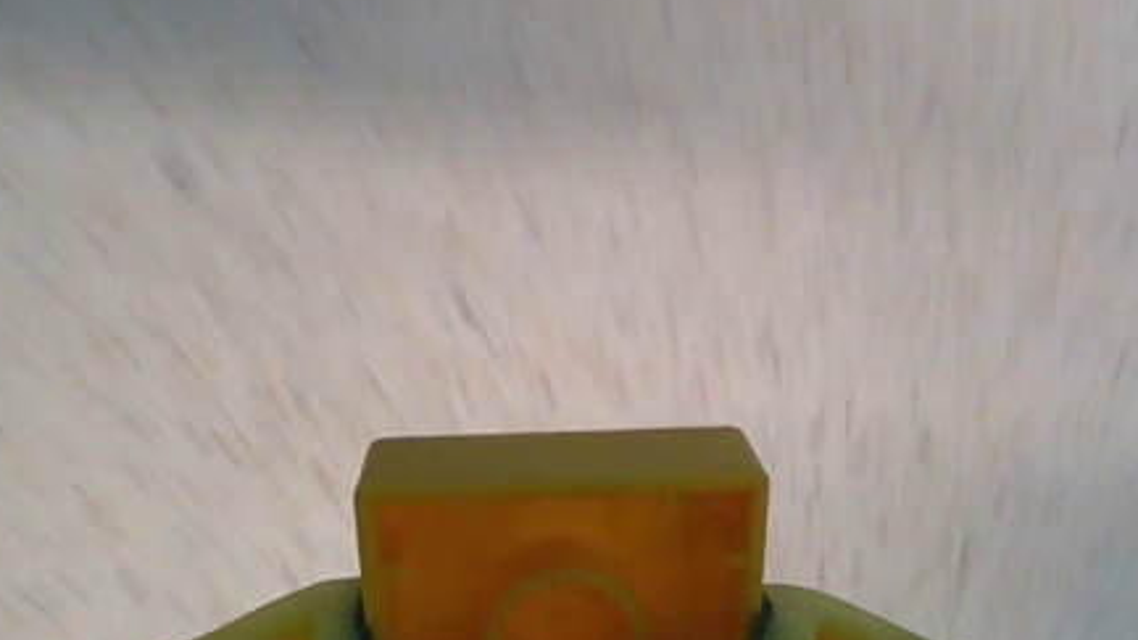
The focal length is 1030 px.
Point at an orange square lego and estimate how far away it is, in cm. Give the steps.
Position in the image: (565, 578)
Endpoints: (376, 634), (752, 616)
Size in pixels = √((752 − 376)² + (634 − 616)²) = 376 px
Real size ≈ 3.0 cm
Depth = focal length × real size ÷ size in pixels = 1030 × 3.0 ÷ 376 = 8.2 cm
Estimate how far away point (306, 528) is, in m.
0.236
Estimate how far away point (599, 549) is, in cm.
8.0
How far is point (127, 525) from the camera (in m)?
0.228
